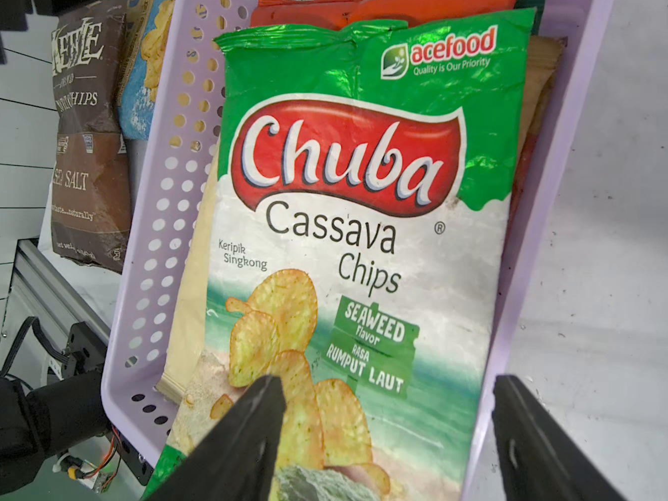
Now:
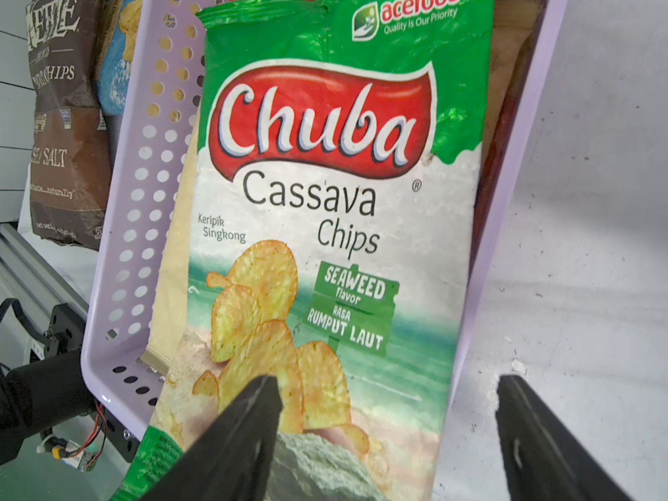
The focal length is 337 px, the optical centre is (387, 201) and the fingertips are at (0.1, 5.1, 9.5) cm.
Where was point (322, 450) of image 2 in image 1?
[343, 487]
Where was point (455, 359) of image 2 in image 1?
[479, 410]
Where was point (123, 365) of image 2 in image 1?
[141, 393]
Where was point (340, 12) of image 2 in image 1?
[369, 50]
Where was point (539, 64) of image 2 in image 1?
[569, 115]
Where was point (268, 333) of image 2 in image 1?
[287, 363]
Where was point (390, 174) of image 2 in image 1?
[411, 213]
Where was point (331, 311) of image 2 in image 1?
[350, 349]
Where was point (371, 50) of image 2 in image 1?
[400, 90]
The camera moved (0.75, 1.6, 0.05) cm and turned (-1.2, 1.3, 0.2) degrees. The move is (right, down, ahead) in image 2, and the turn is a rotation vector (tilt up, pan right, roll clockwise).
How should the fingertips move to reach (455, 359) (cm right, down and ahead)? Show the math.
Same point in image 1: (479, 410)
Lens distortion: small, but non-square pixels can throw off triangulation
Estimated depth ≈ 14.5 cm
Right of the camera ≈ 2.9 cm
Down from the camera ≈ 6.4 cm
From the fingertips = (right, down, depth) - fingertips = (2.9, 6.4, 14.5) - (0.1, 5.1, 9.5) = (2.8, 1.3, 5.0) cm
Between the fingers? no
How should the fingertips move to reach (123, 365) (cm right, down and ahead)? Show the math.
Same point in image 1: (141, 393)
Lens distortion: small, but non-square pixels can throw off triangulation
Estimated depth ≈ 24.9 cm
Right of the camera ≈ -19.6 cm
Down from the camera ≈ 11.4 cm
From the fingertips = (right, down, depth) - fingertips = (-19.6, 11.4, 24.9) - (0.1, 5.1, 9.5) = (-19.7, 6.3, 15.4) cm
Between the fingers? no
